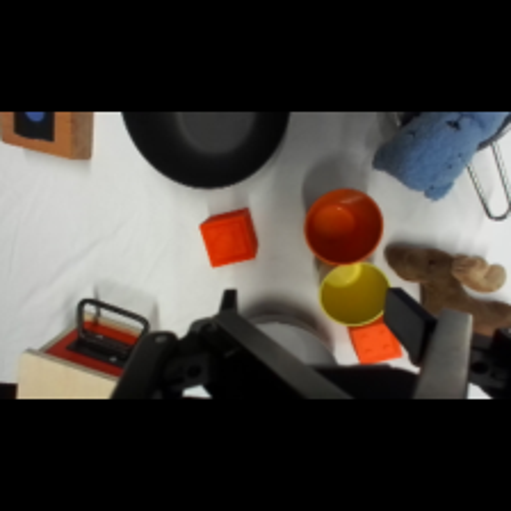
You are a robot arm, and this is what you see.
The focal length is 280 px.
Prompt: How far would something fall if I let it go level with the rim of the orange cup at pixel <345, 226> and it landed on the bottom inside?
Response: 8 cm

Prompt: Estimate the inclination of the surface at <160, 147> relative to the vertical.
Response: 24 degrees

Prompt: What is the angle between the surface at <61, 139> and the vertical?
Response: 89 degrees

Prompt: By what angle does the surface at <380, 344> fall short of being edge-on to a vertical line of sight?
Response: 88 degrees

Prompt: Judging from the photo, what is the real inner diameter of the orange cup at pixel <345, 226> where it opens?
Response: 7 cm

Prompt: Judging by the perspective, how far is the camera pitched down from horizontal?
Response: 72 degrees

